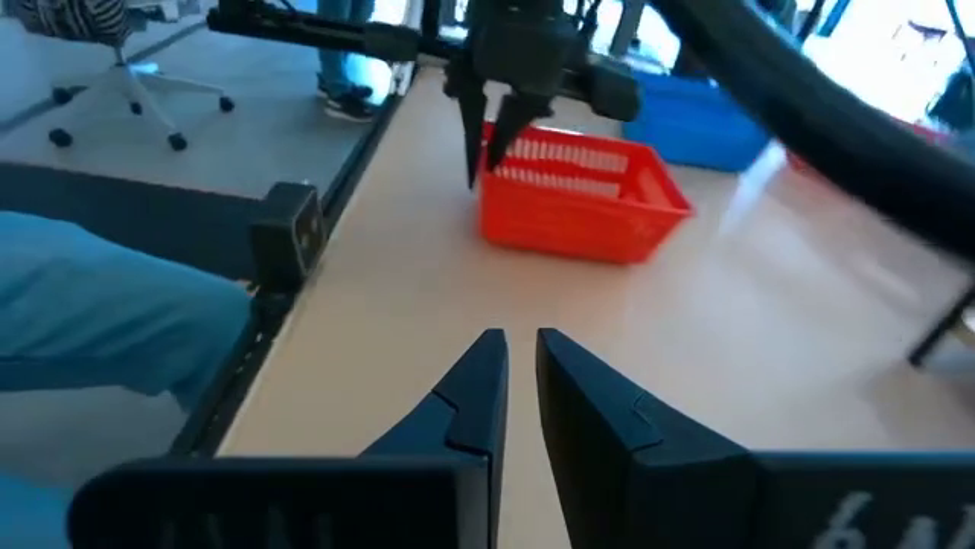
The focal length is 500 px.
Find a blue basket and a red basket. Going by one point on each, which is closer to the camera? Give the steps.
Blue basket: pixel (692, 122), depth ≈ 48.1 cm
Red basket: pixel (584, 199), depth ≈ 33.5 cm
Compare the depths: 33.5 < 48.1
Closer to the camera: red basket
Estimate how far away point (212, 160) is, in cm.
186.7
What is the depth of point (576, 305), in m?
0.338
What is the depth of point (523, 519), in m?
0.226
